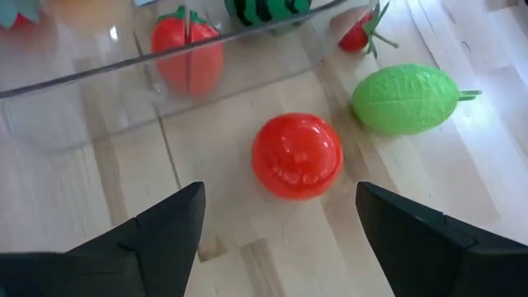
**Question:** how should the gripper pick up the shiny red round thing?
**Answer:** close gently around its middle so it doesn't roll

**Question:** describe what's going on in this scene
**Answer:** two dark gripper fingers point in from the bottom of the view over a light wood-look surface. a shiny red round object sits between them, with a green fruit-like toy and a small red one with a green stem further off. a clear plastic container along the top holds more toy-like produce, including something red and something green with dark stripes.

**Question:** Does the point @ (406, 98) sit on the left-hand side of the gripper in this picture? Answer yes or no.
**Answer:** no

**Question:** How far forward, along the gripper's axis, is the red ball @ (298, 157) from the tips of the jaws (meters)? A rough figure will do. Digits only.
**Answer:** 0.04

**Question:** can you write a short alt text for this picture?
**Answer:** A gripper reaches over a wooden surface with toy produce and a clear plastic container.

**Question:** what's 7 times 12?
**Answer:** 84

